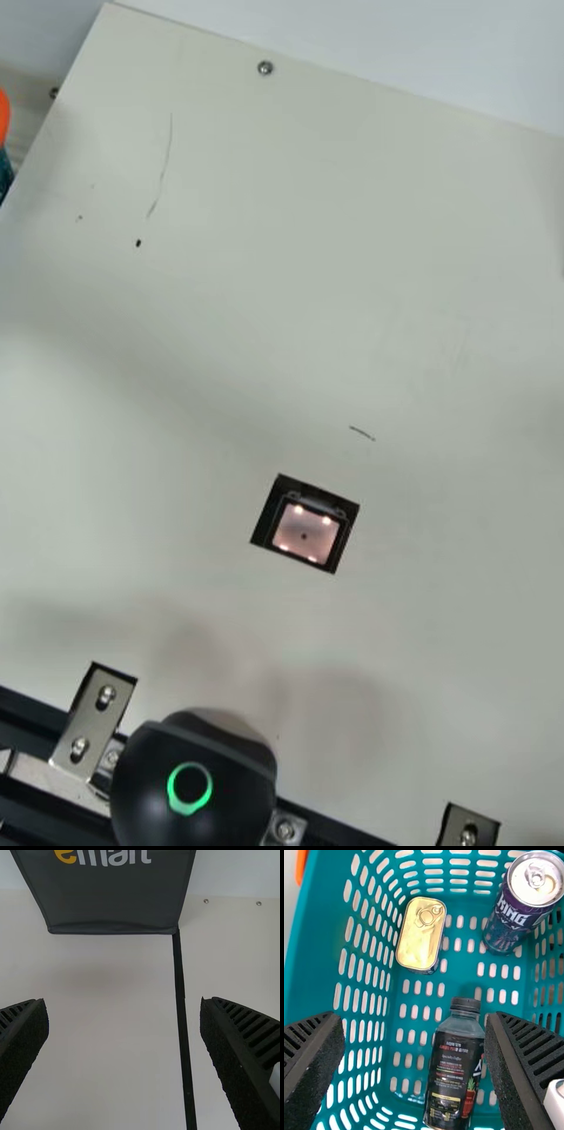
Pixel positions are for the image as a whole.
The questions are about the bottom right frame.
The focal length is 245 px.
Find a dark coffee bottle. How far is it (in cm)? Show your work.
Location: (455, 1068)
Opposite edges: (430, 1062), (480, 1069)
Size in the image = sqrt((480 - 430)^2 + (1069 - 1062)^2) = 50 px
True size ≈ 6.1 cm
Distance from the camera = focal length * true size / size in the image = 245 * 6.1 / 50 = 29.9 cm
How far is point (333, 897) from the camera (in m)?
0.214
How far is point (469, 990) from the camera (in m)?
0.369
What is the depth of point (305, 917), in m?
0.182
